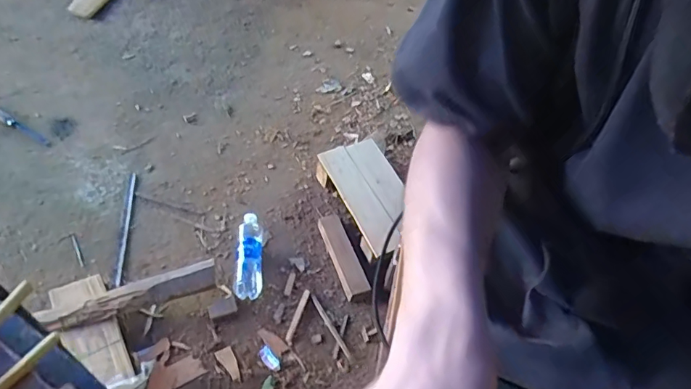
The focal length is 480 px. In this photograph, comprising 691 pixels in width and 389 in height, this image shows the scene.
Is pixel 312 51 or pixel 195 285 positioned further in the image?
pixel 312 51

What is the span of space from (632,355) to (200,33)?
1606 mm

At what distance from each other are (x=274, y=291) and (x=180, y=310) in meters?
0.211

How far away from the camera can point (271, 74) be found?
5.112 feet

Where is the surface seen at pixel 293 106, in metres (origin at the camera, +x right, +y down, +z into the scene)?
(-0.160, -0.272, 1.477)

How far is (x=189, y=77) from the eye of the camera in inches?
59.00

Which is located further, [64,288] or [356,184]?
[356,184]

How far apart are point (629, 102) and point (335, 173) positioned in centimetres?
99.0

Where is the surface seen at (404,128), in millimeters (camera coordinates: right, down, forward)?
(179, -199, 1452)

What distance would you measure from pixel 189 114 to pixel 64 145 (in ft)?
1.121

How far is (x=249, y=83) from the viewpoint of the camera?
1512 mm

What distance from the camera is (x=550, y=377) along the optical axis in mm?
397

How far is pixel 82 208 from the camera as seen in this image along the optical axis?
119.6cm

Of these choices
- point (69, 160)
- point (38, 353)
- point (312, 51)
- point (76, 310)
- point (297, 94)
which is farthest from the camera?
point (312, 51)

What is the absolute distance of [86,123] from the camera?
4.447ft

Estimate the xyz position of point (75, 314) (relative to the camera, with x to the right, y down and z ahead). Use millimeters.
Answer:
(-551, 246, 979)

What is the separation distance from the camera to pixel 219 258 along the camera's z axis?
3.744 ft

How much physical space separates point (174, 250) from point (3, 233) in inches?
15.54

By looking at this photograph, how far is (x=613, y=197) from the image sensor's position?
33.1 centimetres

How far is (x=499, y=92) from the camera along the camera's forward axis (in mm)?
359

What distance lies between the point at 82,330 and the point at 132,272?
17.7 centimetres

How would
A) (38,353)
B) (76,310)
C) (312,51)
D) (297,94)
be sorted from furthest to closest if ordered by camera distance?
(312,51)
(297,94)
(76,310)
(38,353)

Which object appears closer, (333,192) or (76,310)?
(76,310)
